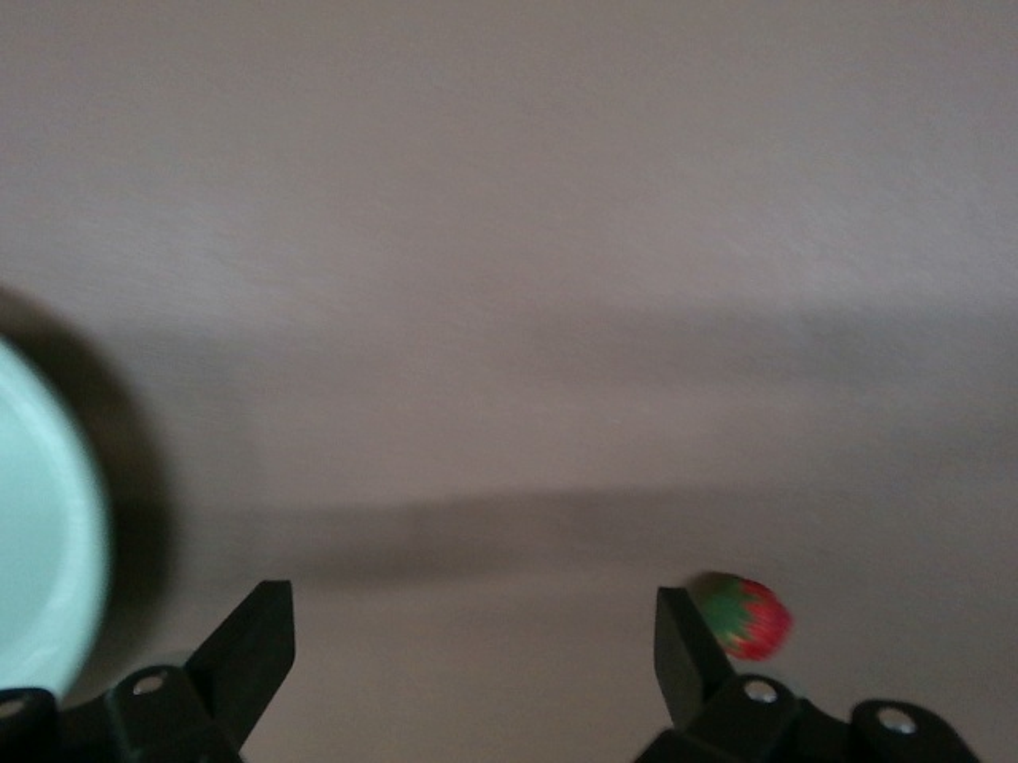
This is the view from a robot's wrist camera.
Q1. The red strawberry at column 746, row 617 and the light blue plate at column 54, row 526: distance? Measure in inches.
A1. 10.6 inches

